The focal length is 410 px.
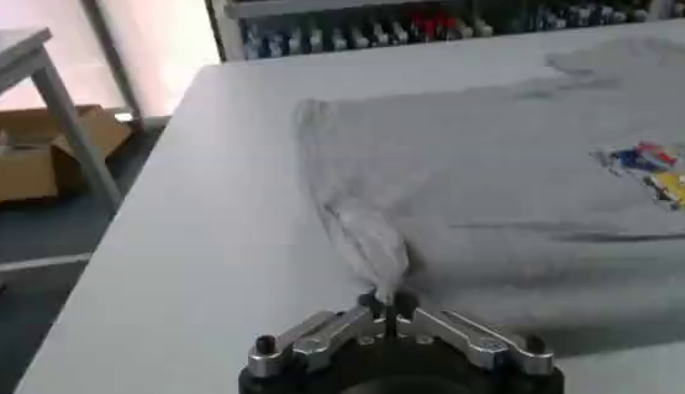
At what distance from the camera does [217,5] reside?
1.23 meters

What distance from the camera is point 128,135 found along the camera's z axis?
81.32 inches

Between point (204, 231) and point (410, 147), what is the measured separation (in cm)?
20.3

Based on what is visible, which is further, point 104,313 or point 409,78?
point 409,78

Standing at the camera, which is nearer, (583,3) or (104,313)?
(104,313)

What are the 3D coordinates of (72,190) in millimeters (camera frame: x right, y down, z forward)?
(-1131, -25, 1755)

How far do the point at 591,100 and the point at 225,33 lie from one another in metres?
1.13

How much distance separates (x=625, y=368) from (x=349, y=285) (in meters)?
0.16

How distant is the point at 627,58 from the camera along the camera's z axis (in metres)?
0.53

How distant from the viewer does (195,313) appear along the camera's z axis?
270 millimetres

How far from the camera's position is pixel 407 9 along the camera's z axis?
145.1 cm

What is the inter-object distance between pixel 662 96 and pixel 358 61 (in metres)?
0.39

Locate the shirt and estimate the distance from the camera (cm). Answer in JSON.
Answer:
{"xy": [547, 153], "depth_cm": 36.7}

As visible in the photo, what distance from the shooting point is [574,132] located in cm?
39.3

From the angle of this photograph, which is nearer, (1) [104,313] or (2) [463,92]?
(1) [104,313]

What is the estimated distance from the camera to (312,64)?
617 mm

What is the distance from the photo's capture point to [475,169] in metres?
0.35

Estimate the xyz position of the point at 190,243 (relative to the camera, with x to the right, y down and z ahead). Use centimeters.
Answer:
(-11.9, 3.7, 32.5)
